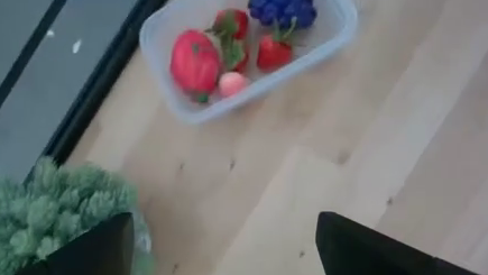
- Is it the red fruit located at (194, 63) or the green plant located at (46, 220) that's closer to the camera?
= green plant
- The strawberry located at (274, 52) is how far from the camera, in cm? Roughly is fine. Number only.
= 32
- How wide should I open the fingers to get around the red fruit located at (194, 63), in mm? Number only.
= 45
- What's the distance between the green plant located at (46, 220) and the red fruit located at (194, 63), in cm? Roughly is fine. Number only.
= 18
